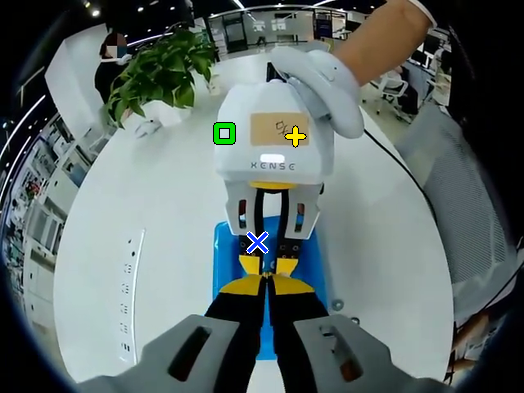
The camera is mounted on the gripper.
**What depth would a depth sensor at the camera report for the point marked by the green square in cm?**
Approx. 7.9 cm.

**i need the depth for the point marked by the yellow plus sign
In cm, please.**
Approx. 7.2 cm.

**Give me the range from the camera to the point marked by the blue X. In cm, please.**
Approx. 15.8 cm.

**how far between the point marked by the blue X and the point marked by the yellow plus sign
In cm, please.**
Approx. 11.2 cm.

